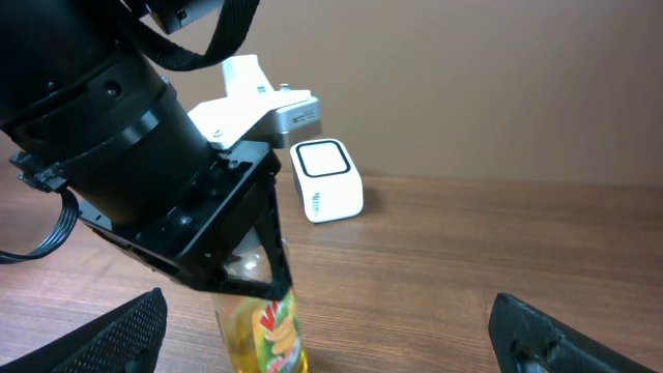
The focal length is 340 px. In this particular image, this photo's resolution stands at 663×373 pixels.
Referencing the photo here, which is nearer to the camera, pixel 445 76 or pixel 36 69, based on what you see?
pixel 36 69

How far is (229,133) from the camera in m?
0.157

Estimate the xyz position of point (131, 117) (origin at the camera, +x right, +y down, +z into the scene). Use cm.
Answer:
(-7.0, -2.4, 11.8)

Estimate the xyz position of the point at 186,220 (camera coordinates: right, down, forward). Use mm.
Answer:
(-57, 14, 135)

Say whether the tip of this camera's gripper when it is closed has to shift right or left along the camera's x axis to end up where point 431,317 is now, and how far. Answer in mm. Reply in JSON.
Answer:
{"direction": "right", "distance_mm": 101}

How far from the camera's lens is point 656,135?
1.652 ft

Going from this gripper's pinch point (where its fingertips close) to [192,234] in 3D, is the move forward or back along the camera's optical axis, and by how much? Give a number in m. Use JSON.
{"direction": "forward", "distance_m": 0.034}

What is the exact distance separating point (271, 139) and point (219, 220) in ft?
0.167

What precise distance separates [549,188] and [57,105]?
2.087ft

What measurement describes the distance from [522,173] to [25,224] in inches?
32.50

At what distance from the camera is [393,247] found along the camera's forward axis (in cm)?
43.2

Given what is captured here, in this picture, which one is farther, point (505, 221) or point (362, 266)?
point (505, 221)

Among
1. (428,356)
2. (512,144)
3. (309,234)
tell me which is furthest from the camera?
(512,144)

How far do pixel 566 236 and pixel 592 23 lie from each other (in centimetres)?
29.6

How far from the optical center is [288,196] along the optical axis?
57.8 centimetres

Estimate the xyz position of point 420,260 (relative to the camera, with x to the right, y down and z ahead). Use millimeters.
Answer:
(111, 91, 406)

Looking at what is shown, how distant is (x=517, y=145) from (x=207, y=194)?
55.5 cm

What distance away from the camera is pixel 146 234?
0.135 m

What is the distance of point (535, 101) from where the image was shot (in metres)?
0.518

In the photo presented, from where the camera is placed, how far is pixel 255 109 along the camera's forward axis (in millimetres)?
169

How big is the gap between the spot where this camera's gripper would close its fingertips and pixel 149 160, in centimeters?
8.7

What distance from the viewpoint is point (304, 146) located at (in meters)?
0.542

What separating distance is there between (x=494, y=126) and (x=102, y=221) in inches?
22.01

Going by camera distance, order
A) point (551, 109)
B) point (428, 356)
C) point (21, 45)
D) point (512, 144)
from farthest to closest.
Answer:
1. point (512, 144)
2. point (551, 109)
3. point (428, 356)
4. point (21, 45)

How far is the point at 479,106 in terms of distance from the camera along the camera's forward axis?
1.765 feet

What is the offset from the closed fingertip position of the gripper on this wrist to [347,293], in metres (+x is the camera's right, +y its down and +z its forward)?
(0.021, 0.082, 0.268)

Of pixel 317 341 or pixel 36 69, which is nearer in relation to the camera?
pixel 36 69
